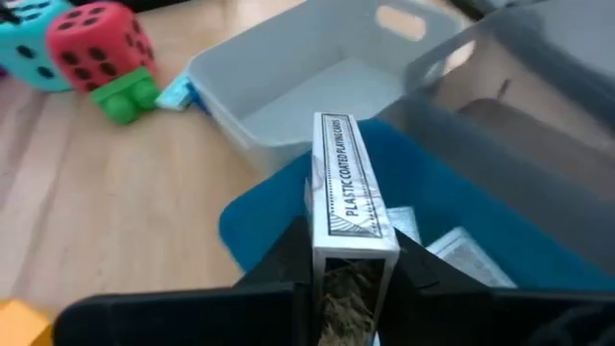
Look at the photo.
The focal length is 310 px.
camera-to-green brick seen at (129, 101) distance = 0.338m
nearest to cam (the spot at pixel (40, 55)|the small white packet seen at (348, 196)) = The small white packet seen at (348, 196)
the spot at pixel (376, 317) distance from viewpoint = 0.077m
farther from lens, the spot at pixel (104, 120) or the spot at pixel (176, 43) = The spot at pixel (176, 43)
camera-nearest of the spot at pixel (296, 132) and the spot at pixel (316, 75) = The spot at pixel (296, 132)
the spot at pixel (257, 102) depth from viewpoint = 0.319m
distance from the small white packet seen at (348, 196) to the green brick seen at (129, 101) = 0.339m
